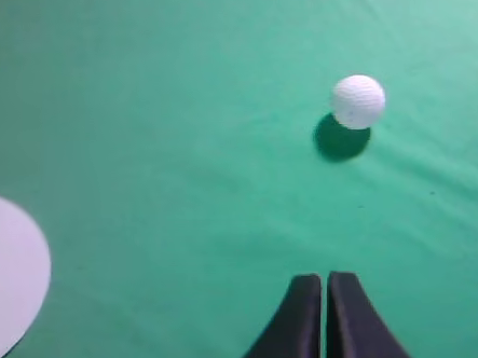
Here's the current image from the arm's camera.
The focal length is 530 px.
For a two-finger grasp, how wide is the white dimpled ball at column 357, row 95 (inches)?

1.5in

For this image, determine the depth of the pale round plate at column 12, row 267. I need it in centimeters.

31.5cm

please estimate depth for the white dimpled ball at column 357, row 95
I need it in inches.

14.6in

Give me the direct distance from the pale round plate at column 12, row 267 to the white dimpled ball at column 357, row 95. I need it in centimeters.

24.1cm

